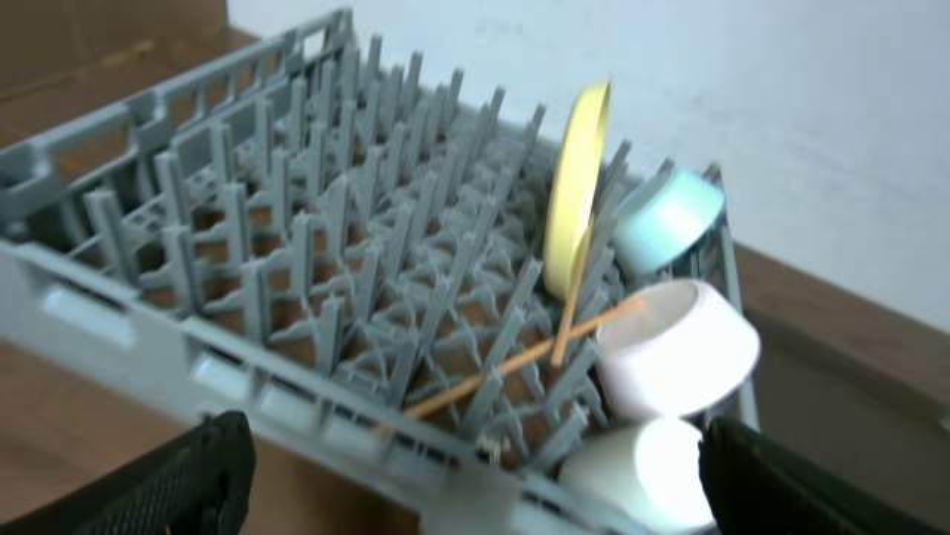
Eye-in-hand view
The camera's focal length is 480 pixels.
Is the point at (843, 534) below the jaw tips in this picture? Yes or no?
yes
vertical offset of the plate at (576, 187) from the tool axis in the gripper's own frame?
down: 2.2 centimeters
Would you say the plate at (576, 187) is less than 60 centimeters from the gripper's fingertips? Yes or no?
yes
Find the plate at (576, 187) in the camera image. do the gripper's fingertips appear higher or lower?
lower
